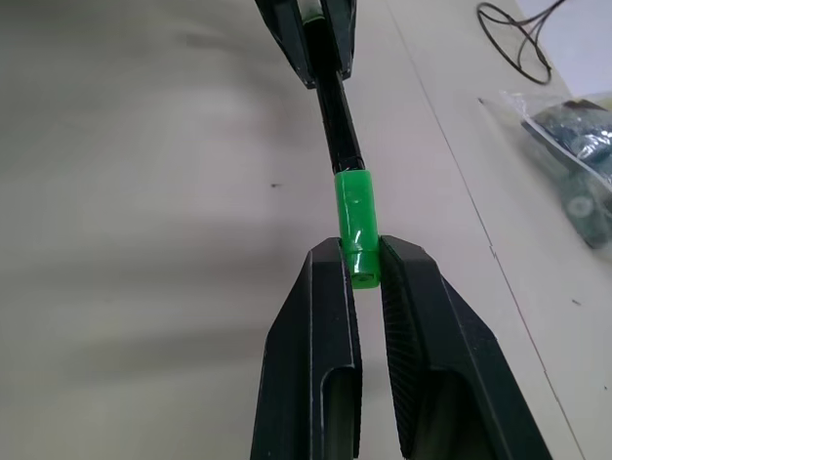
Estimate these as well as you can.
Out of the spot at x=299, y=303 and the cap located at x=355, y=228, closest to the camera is the spot at x=299, y=303.
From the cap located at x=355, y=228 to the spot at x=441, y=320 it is 41 millimetres.
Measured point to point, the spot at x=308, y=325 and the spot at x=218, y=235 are 136 millimetres apart.
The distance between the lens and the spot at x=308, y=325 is 66 millimetres.
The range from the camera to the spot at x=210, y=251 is 187 millimetres.
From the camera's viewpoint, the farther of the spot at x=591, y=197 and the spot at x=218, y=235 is the spot at x=591, y=197.
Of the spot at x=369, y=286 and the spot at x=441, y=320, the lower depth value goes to the spot at x=441, y=320.
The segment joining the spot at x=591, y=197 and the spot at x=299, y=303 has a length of 408 millimetres.
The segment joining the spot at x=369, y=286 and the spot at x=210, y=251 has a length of 107 millimetres.
